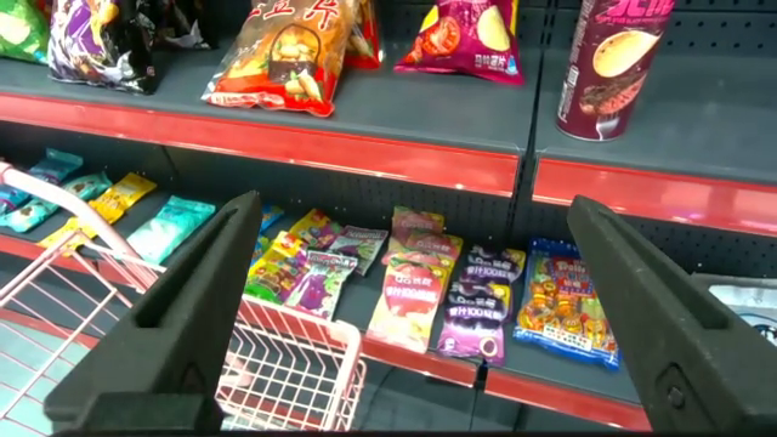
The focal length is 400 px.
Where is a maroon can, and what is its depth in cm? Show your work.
Position in the image: (622, 24)
Endpoints: (571, 55), (645, 74)
Size in pixels = √((645 - 571)² + (74 - 55)²) = 76 px
Physical size ≈ 6.2 cm
Distance = focal length · physical size / size in pixels = 400 · 6.2 / 76 = 32.6 cm
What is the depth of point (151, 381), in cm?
6.7
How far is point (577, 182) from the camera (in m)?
0.353
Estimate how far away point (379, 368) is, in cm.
105.1
